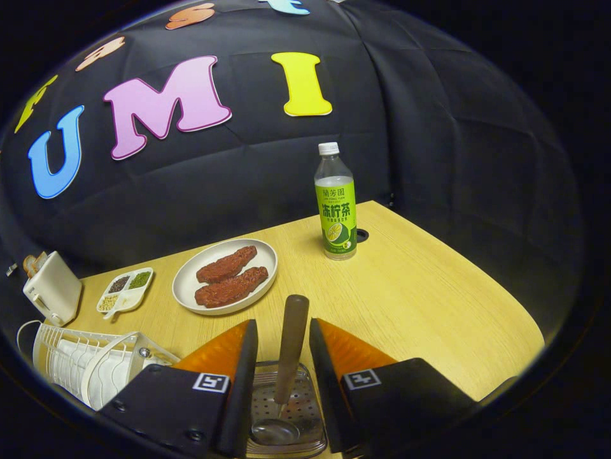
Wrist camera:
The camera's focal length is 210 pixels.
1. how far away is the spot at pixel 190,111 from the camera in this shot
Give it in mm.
393
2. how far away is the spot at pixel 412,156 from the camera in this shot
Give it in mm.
631
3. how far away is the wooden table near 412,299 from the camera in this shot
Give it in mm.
227
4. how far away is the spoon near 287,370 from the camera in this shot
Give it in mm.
94
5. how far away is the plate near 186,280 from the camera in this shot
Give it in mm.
331
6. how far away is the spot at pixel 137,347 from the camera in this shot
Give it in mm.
123
